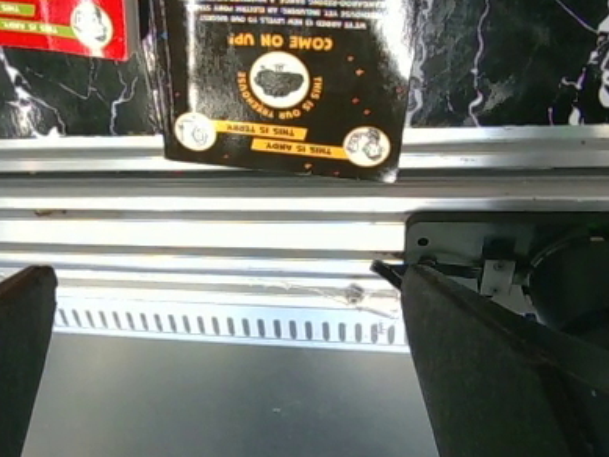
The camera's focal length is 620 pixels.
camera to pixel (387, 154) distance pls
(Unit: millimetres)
approximately 320 mm
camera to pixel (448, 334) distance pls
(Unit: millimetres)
approximately 124 mm
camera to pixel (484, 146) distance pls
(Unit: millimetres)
approximately 340 mm
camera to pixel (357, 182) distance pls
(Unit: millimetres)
approximately 362 mm
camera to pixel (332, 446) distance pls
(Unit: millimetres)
approximately 513 mm
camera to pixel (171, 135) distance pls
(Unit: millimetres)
approximately 329 mm
